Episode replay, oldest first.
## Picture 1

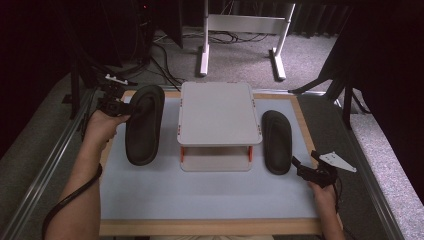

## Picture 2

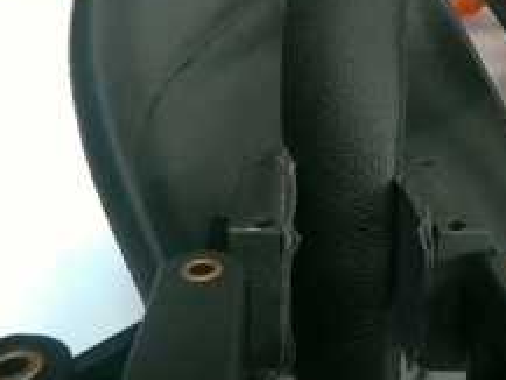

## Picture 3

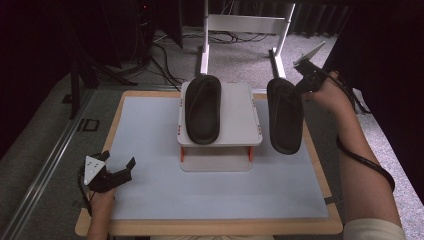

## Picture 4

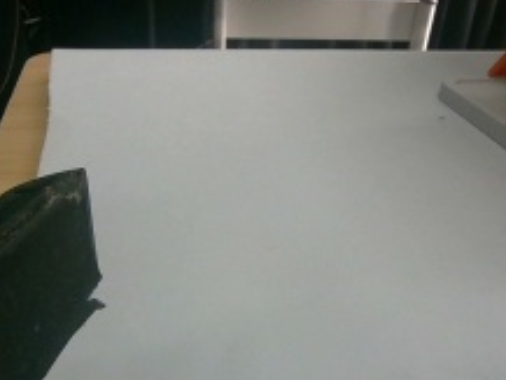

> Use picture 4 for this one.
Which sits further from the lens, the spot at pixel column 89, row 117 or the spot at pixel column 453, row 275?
The spot at pixel column 89, row 117
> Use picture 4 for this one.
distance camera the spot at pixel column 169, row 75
0.359 meters
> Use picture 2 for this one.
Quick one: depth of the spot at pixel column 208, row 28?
0.141 meters
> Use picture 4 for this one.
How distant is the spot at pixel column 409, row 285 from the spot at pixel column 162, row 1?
1.410 meters
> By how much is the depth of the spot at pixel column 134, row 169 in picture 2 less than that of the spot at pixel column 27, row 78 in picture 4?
0.278 meters
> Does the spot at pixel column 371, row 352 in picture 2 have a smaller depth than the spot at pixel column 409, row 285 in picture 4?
Yes
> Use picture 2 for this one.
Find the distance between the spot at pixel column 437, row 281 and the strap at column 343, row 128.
0.030 meters
